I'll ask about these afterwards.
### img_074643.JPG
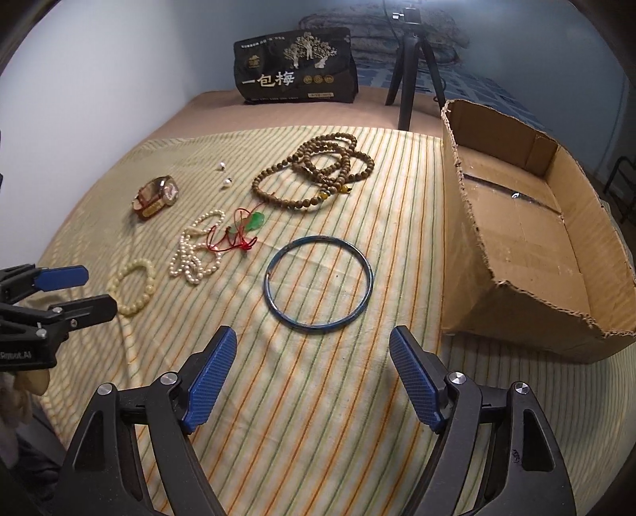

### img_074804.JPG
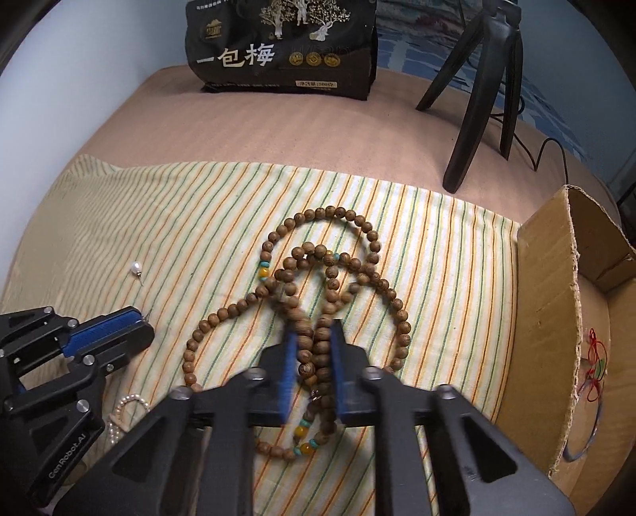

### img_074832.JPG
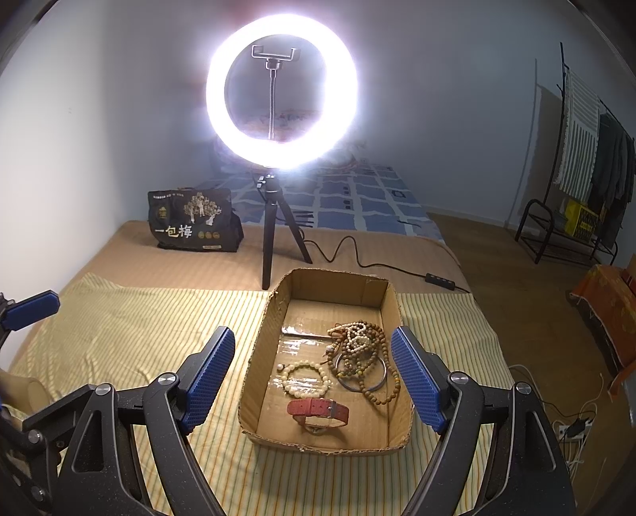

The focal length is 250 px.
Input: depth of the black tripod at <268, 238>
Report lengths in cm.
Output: ~43.1 centimetres
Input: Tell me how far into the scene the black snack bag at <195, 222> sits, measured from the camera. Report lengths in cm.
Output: ~50.4 centimetres
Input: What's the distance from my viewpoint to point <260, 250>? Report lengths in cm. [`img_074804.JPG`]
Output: ~13.9 centimetres
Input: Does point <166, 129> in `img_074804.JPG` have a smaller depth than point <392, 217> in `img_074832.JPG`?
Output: yes
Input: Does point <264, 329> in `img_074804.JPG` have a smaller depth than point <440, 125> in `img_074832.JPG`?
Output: yes
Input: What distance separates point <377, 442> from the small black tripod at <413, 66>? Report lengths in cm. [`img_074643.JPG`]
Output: ~39.6 centimetres
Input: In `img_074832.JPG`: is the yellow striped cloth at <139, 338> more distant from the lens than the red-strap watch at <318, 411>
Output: yes
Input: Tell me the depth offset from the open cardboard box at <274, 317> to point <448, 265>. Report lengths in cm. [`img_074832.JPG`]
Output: ~19.6 centimetres
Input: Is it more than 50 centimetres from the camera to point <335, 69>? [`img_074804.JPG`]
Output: no
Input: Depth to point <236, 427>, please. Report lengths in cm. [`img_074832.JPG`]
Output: ~23.3 centimetres
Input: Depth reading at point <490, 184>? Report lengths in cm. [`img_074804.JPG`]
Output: ~16.7 centimetres
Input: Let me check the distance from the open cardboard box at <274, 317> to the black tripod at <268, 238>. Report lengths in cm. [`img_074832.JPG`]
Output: ~15.8 centimetres
